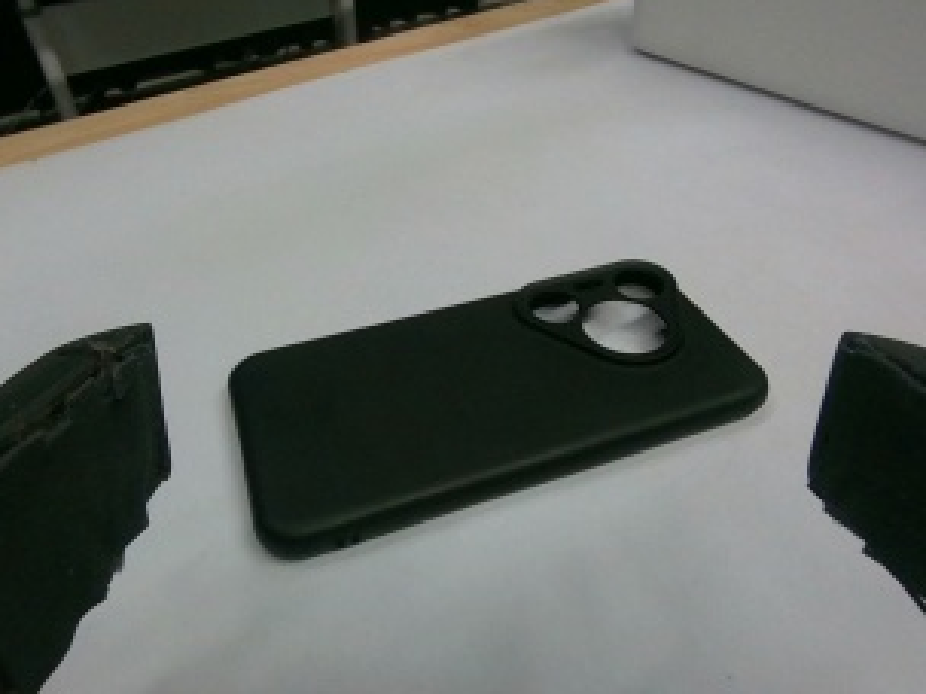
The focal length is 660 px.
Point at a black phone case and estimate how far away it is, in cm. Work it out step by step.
Location: (409, 415)
Edge pixels: (246, 466), (713, 326)
Apparent size = √((713 - 246)² + (466 - 326)²) = 488 px
Physical size ≈ 15.9 cm
Distance = focal length × physical size / apparent size = 660 × 15.9 / 488 = 21.5 cm
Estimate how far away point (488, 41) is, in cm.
48.7
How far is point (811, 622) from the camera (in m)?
0.158
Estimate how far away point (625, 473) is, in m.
0.192
